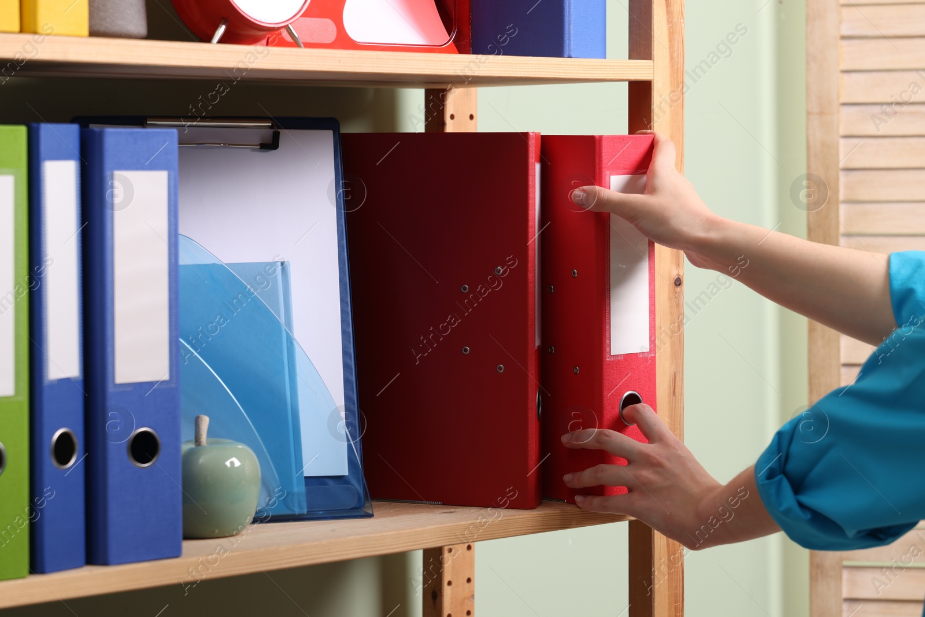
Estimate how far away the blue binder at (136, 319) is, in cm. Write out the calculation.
Endpoints: (128, 127), (134, 561)
True size ≈ 30.1 cm
Size in pixels = √((134 - 128)² + (561 - 127)²) = 434 px
Focal length ≈ 2530 px
Distance from the camera = focal length · true size / size in pixels = 2530 · 30.1 / 434 = 175.5 cm
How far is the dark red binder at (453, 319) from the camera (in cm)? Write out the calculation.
Endpoints: (441, 132), (441, 503)
True size ≈ 28.7 cm
Size in pixels = 503 - 132 = 371 px
Distance from the camera = focal length · true size / size in pixels = 2530 · 28.7 / 371 = 195.7 cm
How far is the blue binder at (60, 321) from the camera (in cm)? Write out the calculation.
Endpoints: (54, 123), (57, 570)
True size ≈ 30.8 cm
Size in pixels = √((57 - 54)² + (570 - 123)²) = 447 px
Distance from the camera = focal length · true size / size in pixels = 2530 · 30.8 / 447 = 174.3 cm
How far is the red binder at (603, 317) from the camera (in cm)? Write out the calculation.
Endpoints: (599, 134), (596, 495)
True size ≈ 27.6 cm
Size in pixels = √((599 - 596)² + (495 - 134)²) = 361 px
Distance from the camera = focal length · true size / size in pixels = 2530 · 27.6 / 361 = 193.4 cm
